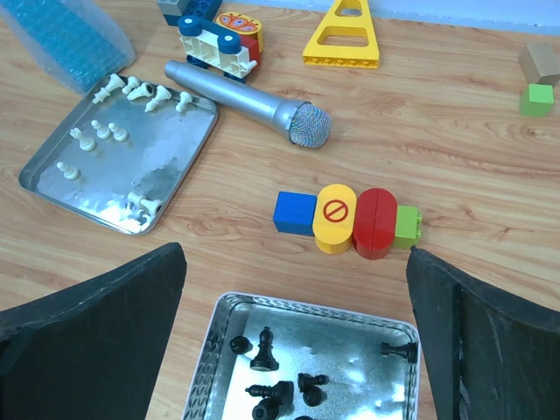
What's the depth of the toy car at x=218, y=35 in this frame? Tell me briefly. -> It's 456 mm away.
In this image, is the silver microphone at x=245, y=100 less than 160 mm from the tips of the fingers? Return a boolean. -> false
What is the lateral distance, with direction, from the gripper tips to the toy car at x=218, y=35? Tell me briefly. -> Estimate: 107 mm left.
